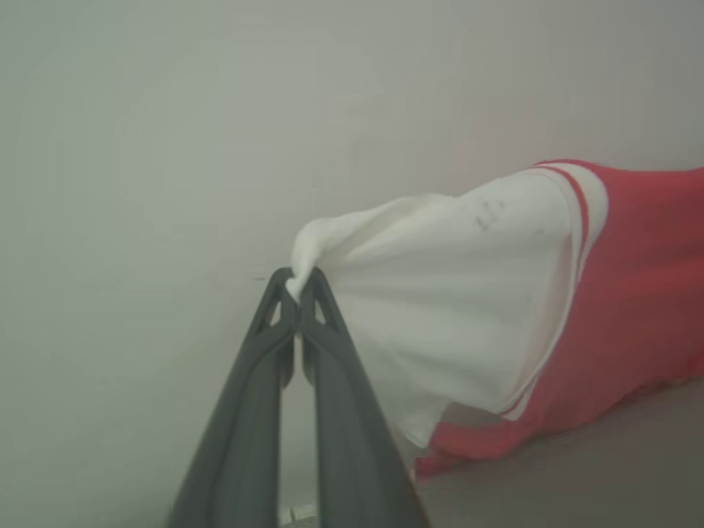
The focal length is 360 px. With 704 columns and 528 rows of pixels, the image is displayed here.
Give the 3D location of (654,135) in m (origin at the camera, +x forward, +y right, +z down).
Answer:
(0.332, 0.266, -0.114)

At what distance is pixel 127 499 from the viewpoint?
38.1 centimetres

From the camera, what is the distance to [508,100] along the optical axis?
0.29 m

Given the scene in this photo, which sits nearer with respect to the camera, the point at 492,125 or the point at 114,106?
the point at 114,106

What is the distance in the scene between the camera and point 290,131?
26.8 cm

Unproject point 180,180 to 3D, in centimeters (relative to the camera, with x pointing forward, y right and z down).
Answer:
(26.5, -13.3, -6.5)

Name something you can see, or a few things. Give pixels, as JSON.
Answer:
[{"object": "garment", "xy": [648, 279]}]

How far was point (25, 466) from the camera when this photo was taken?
0.34 meters

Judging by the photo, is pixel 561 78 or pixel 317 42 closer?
pixel 317 42

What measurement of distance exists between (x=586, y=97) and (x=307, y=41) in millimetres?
231

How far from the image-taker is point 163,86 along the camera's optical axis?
0.24 meters

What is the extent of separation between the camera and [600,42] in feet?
0.95

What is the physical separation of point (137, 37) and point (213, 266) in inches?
6.98

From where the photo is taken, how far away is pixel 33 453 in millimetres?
333

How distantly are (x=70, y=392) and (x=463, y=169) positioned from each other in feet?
1.38

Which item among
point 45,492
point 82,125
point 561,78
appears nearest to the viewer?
point 82,125

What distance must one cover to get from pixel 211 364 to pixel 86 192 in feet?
0.62

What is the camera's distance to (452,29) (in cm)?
26.3
